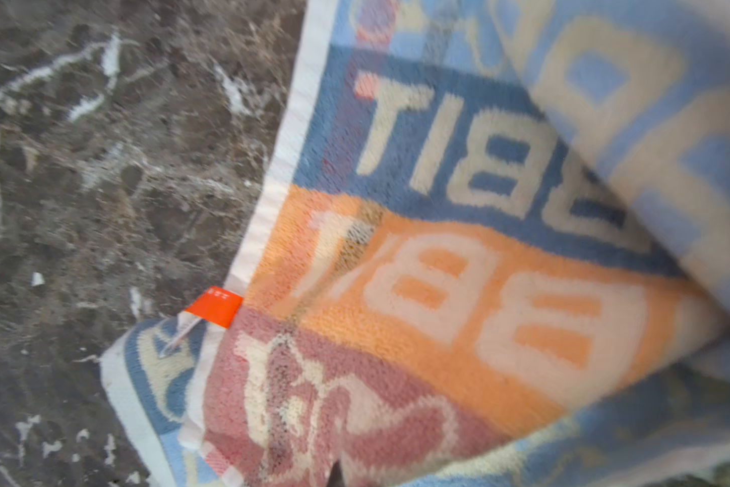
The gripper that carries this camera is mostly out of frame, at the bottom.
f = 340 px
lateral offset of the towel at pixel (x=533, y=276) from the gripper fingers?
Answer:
Right: 0.07 meters
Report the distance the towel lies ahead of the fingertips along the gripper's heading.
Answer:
About 0.05 meters
